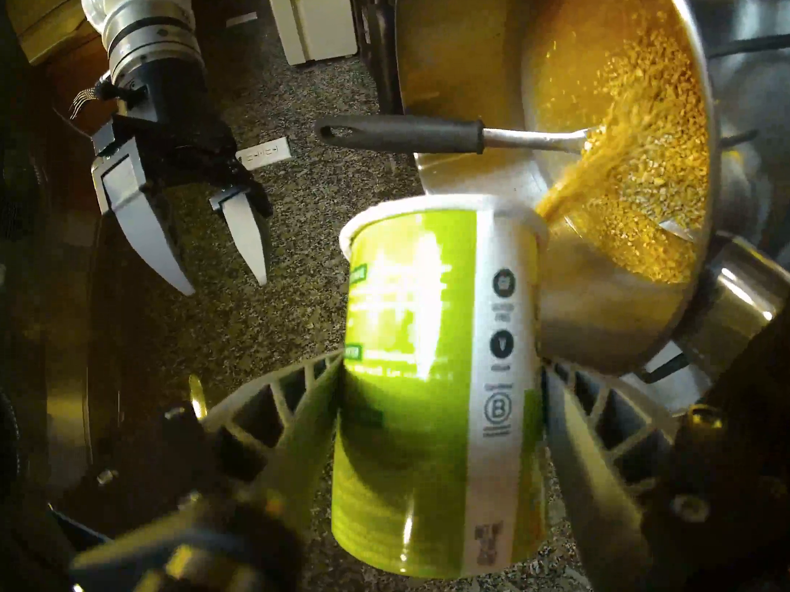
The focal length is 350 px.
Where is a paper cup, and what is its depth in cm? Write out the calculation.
Pixel: (437, 477)
Edge pixels: (437, 577), (440, 195)
Apparent span = √((440 − 437)² + (577 − 195)²) = 382 px
Physical span ≈ 9.7 cm
Depth = focal length × physical span / apparent span = 350 × 9.7 / 382 = 8.9 cm
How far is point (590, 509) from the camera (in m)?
0.07
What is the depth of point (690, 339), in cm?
8.3
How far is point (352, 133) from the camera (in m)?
0.23
